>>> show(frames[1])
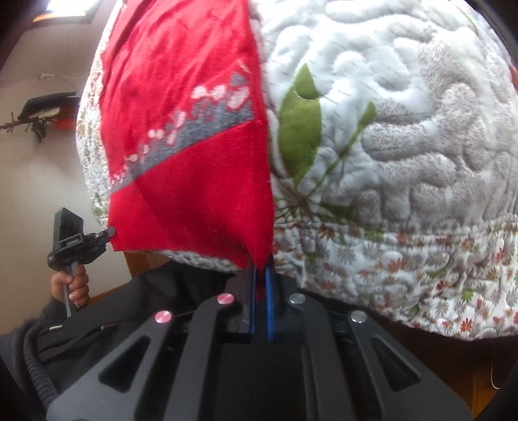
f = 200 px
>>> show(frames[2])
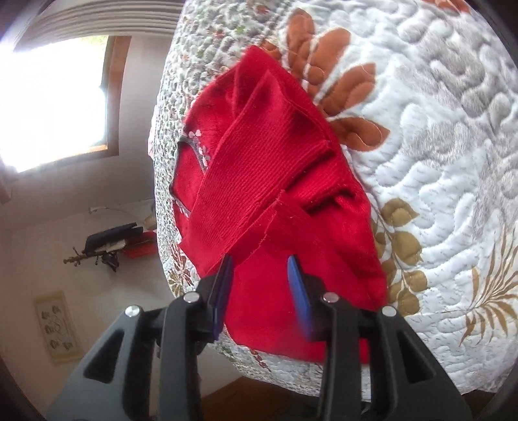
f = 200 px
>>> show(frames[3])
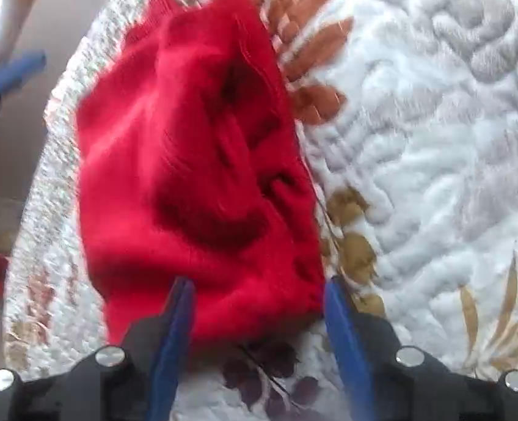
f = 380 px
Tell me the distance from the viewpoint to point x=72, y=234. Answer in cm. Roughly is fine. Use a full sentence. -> Along the camera's viewing axis, point x=72, y=234 is 45 cm out.
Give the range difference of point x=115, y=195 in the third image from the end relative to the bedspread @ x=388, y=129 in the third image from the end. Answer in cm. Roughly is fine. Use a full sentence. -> Point x=115, y=195 in the third image from the end is farther from the camera than the bedspread @ x=388, y=129 in the third image from the end by 25 cm.
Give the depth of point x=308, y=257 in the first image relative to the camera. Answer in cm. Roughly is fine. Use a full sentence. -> The scene depth at point x=308, y=257 in the first image is 14 cm.
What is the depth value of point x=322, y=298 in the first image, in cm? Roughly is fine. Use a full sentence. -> The distance from the camera to point x=322, y=298 in the first image is 17 cm.
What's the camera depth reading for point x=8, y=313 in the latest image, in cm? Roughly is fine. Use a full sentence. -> Point x=8, y=313 in the latest image sits 75 cm from the camera.
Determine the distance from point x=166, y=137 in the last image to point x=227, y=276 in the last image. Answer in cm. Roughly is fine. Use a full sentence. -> Going straight from point x=166, y=137 in the last image to point x=227, y=276 in the last image covers 8 cm.
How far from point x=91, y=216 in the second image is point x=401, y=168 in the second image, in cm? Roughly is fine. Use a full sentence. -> Going straight from point x=401, y=168 in the second image to point x=91, y=216 in the second image covers 303 cm.
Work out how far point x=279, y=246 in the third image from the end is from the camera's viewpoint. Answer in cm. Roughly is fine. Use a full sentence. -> Along the camera's viewing axis, point x=279, y=246 in the third image from the end is 16 cm out.
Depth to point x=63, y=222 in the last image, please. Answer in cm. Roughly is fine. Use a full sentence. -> From where the picture was taken, point x=63, y=222 in the last image is about 48 cm away.
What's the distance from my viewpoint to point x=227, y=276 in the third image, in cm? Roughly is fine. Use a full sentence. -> From where the picture was taken, point x=227, y=276 in the third image is about 18 cm away.
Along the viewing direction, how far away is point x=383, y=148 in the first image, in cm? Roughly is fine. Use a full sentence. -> Point x=383, y=148 in the first image appears at a camera distance of 7 cm.
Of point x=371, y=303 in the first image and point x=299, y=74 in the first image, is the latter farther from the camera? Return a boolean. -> False
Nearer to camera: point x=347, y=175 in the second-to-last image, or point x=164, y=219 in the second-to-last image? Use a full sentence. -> Comparing how far point x=347, y=175 in the second-to-last image and point x=164, y=219 in the second-to-last image are from the camera, the nearer is point x=347, y=175 in the second-to-last image.
